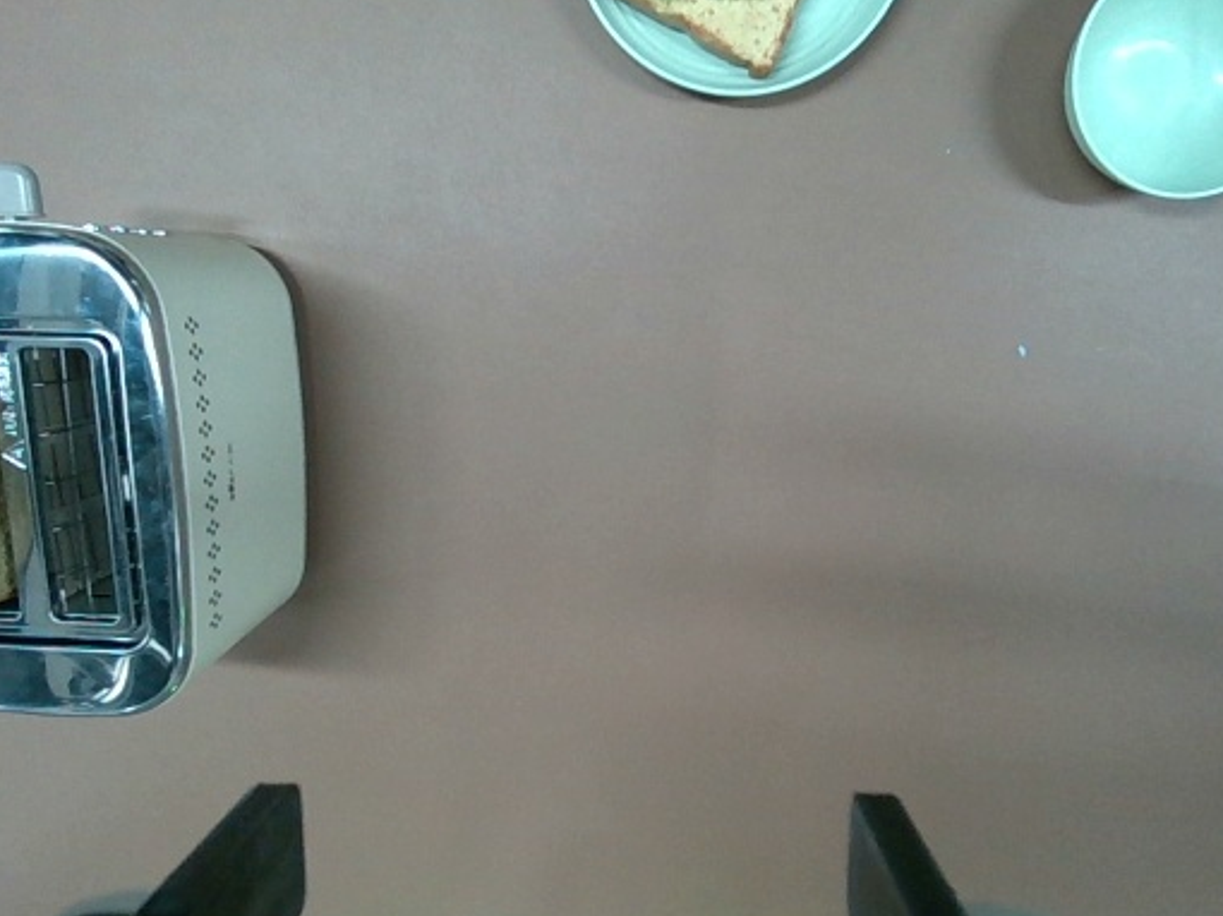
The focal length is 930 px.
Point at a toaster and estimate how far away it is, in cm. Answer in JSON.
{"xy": [135, 351], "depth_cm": 43.7}
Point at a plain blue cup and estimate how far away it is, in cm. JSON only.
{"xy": [1195, 75], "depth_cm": 53.8}
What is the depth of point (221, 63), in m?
0.572
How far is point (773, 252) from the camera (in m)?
0.585
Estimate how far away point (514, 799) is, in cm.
68.0
